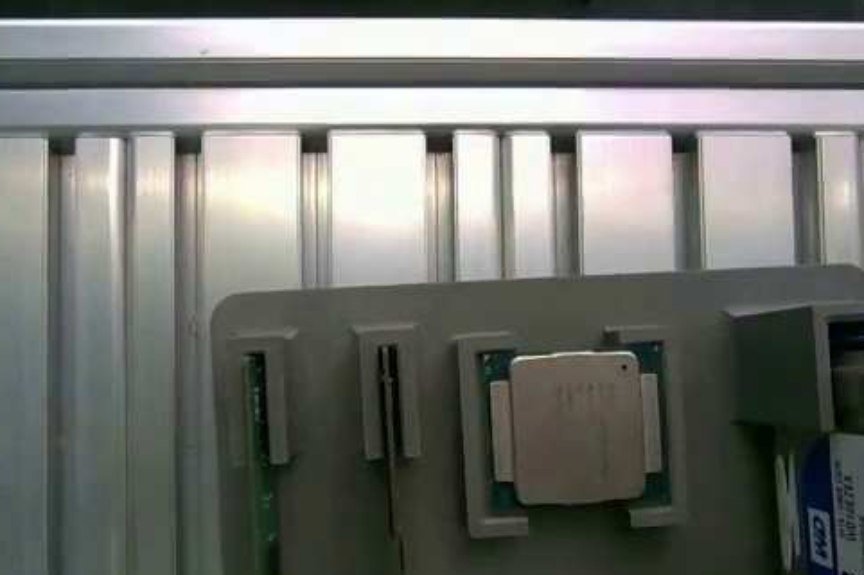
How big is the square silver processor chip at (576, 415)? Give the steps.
Physical size ~ 4.3 cm
Opposite edges: (574, 352), (580, 503)
Size in pixels = sqrt((580 - 574)**2 + (503 - 352)**2) = 151 px
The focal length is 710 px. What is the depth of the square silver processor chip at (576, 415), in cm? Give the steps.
Depth = focal length * physical size / size in pixels = 710 * 4.3 / 151 = 20.2 cm
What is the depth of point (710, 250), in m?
0.227
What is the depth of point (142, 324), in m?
0.222
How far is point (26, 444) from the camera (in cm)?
21.8
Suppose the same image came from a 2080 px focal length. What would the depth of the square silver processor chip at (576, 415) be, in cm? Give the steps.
Depth = focal length * physical size / size in pixels = 2080 * 4.3 / 151 = 59.2 cm
